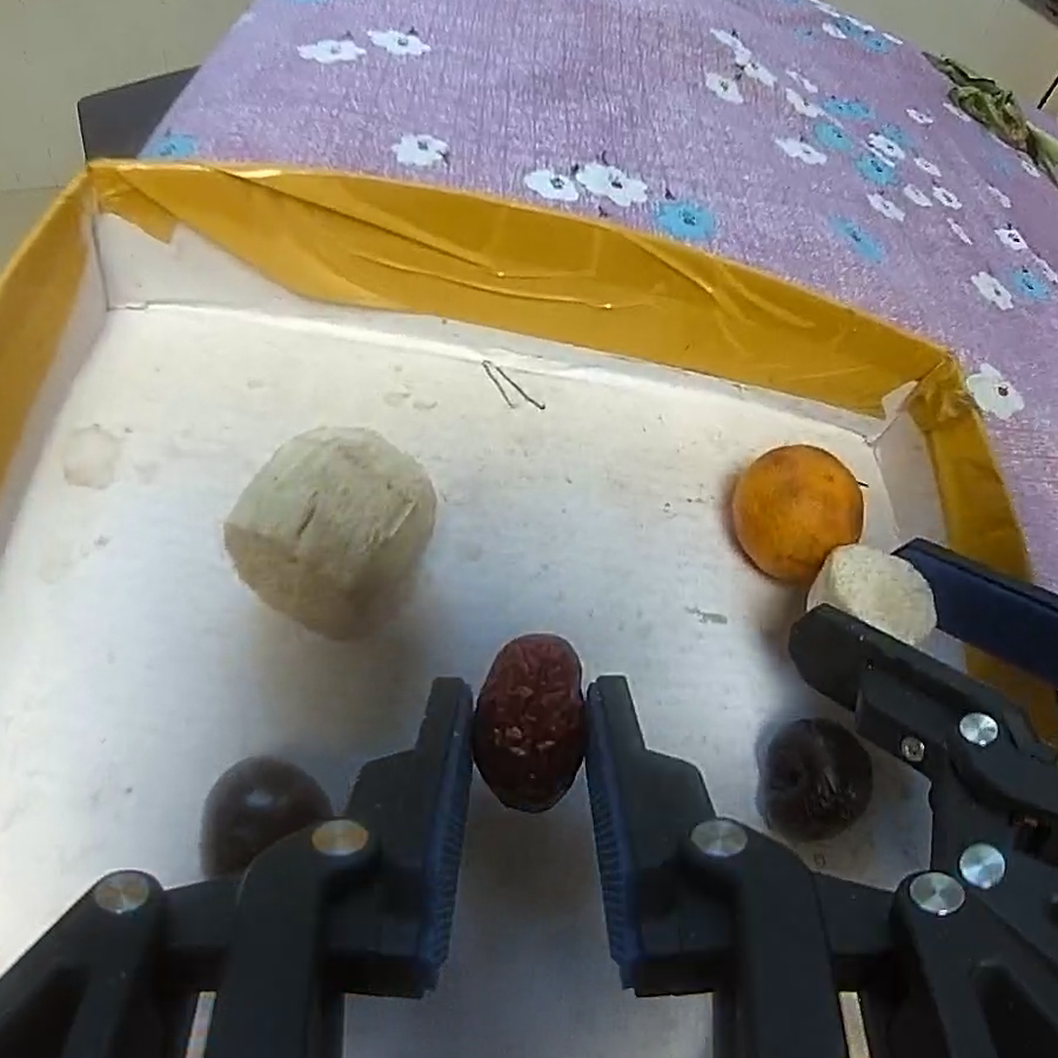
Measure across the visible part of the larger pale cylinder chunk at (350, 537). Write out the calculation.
Physical size: about 3.1 cm
Opposite edges: (255, 474), (407, 575)
Size in the image = sqrt((407 - 255)^2 + (575 - 474)^2) = 182 px
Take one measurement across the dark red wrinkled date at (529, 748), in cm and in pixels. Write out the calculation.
Physical size: about 3.1 cm
Opposite edges: (529, 634), (529, 814)
Size in the image = 814 - 634 = 180 px
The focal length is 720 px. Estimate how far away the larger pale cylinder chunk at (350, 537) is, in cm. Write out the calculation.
Distance from the camera = focal length * physical size / size in the image = 720 * 3.1 / 182 = 12.3 cm
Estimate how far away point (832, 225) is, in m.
0.260
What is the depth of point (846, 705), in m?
0.129
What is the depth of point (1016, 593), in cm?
12.8
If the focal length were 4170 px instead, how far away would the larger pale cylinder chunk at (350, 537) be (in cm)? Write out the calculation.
Distance from the camera = focal length * physical size / size in the image = 4170 * 3.1 / 182 = 71.0 cm
